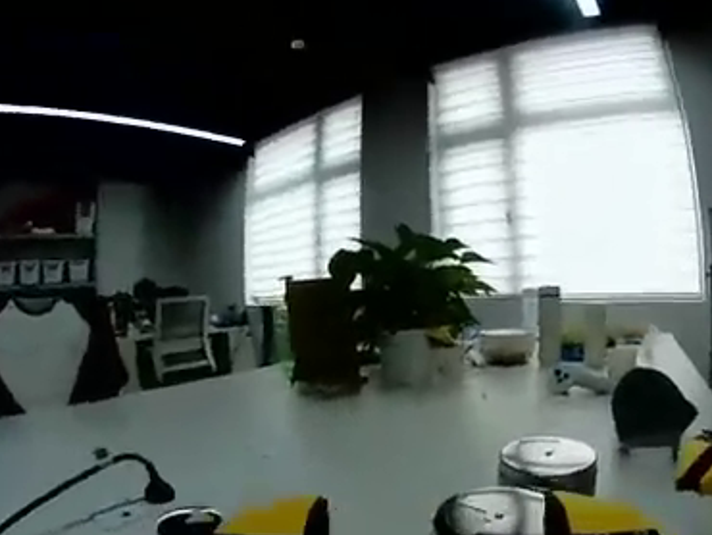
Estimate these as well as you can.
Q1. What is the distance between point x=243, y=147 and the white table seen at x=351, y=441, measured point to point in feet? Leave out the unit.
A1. 14.8

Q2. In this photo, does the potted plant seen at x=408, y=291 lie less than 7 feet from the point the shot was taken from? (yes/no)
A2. yes

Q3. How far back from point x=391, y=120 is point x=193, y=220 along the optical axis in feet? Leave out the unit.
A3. 6.6

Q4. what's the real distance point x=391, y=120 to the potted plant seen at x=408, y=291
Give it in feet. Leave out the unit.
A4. 8.3

